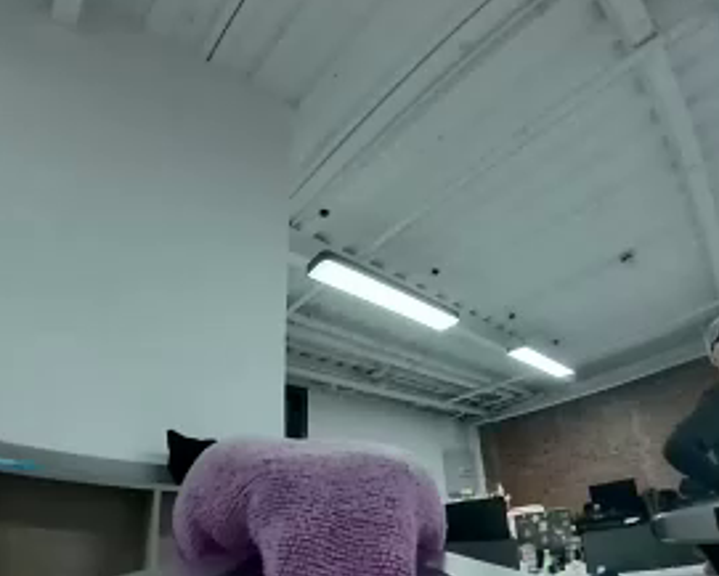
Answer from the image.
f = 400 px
- distance from camera to the surface at <672, 211> (metres): 2.5
- the surface at <346, 415> distance from viewpoint (metres): 4.6
- d(the surface at <346, 415>, the surface at <558, 144>) (metres): 3.6
- depth order the surface at <592, 455> vs the surface at <245, 59> - farther: surface at <592, 455>
- depth order the surface at <245, 41> vs the surface at <558, 144> - farther: surface at <558, 144>
- the surface at <598, 234> observed depth (metres): 2.7
